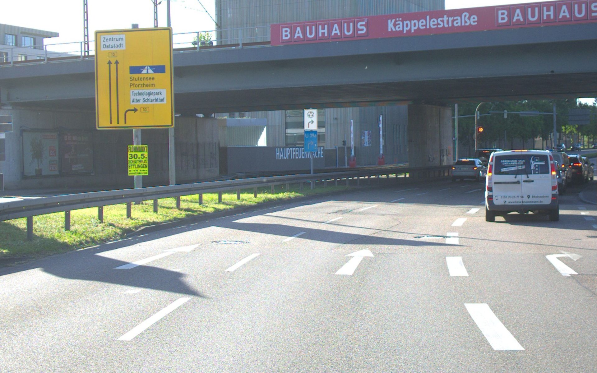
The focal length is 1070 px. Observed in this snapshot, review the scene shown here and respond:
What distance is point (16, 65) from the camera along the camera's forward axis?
196ft

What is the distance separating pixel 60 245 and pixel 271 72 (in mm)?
34434

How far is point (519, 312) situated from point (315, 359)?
3.78m

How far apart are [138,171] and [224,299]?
60.4 m

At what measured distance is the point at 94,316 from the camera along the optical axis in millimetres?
11096

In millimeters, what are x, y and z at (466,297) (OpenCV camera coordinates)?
(2119, 1417, 13289)

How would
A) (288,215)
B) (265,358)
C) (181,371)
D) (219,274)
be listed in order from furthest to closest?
(288,215)
(219,274)
(265,358)
(181,371)

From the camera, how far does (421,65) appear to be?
48894 millimetres

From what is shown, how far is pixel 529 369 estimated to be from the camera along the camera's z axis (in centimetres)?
838

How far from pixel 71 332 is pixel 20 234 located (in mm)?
11456

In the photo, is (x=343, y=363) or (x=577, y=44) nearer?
(x=343, y=363)

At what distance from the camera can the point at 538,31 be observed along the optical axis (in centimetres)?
4415

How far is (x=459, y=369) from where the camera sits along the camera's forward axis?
840cm

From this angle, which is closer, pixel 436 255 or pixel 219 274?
pixel 219 274

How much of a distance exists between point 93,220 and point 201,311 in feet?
45.2

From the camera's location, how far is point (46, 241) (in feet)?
65.5

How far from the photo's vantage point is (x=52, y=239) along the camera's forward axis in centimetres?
1970

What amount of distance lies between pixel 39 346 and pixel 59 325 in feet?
4.35

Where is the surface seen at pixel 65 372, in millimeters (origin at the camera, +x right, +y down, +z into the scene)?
(-1724, 1402, 7935)

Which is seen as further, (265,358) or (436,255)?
(436,255)

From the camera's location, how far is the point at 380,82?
49920 millimetres

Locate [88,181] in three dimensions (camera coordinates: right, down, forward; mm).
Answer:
(-12980, -82, 66436)

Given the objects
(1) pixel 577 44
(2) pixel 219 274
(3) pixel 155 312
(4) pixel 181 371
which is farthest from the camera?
(1) pixel 577 44
